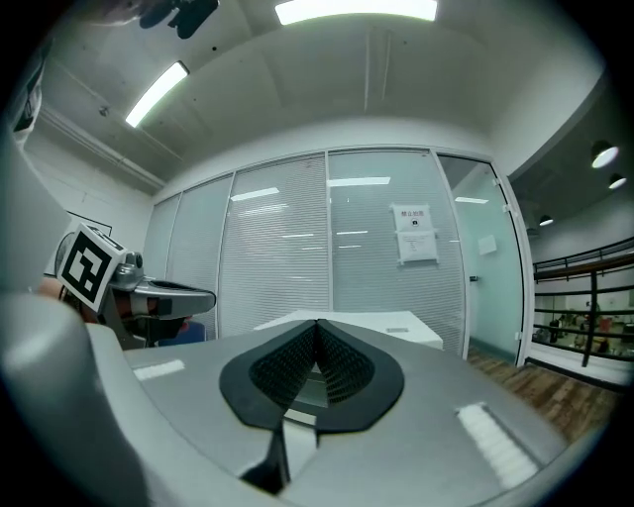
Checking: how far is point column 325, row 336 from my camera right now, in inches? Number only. 3.7
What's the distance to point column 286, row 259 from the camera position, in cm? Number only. 117.7
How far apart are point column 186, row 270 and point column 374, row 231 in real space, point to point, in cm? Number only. 199.4
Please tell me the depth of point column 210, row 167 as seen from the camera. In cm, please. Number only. 165.8
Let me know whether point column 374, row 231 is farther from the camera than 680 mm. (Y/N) Y
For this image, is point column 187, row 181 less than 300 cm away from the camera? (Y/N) Y
